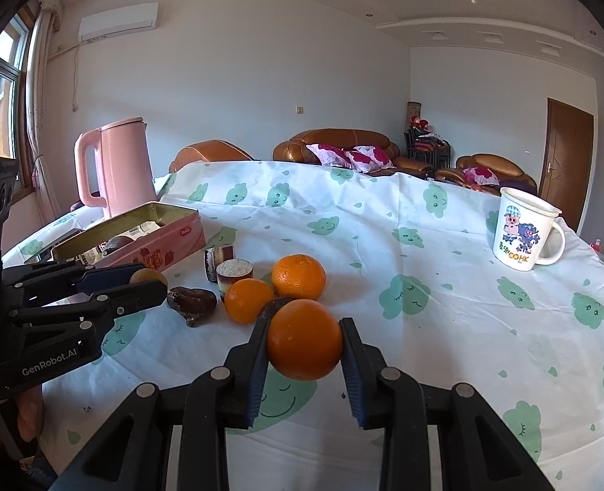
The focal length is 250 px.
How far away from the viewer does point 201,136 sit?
2259 millimetres

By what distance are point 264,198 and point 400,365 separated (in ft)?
1.28

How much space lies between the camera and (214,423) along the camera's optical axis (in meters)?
0.05

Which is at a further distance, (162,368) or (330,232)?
(330,232)

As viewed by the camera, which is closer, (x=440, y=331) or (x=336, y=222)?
(x=440, y=331)

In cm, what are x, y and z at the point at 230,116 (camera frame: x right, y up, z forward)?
(-75.4, 137.6, 235.2)

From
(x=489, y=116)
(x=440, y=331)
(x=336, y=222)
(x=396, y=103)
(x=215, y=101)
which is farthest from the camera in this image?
(x=396, y=103)

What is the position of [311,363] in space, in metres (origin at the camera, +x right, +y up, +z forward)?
(0.004, -0.047, 0.093)

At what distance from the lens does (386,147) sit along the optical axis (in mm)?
3407

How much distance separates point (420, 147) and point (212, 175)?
4.00 meters

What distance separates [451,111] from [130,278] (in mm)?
4812

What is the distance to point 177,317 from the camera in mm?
196

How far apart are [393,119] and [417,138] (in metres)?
0.55

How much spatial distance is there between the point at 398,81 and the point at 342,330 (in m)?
4.89

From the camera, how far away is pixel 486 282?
0.24 meters

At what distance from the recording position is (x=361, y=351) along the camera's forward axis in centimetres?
8.9

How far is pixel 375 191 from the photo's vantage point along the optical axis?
1.364 ft

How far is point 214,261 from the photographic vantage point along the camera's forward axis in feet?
0.76

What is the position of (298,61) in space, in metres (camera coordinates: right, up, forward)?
(-0.040, 2.272, 2.519)

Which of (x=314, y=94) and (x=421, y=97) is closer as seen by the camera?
(x=314, y=94)

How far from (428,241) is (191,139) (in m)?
2.51

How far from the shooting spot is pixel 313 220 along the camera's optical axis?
39.4 cm

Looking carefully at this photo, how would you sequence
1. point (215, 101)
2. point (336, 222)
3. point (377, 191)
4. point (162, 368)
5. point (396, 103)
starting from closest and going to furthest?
point (162, 368), point (336, 222), point (377, 191), point (215, 101), point (396, 103)
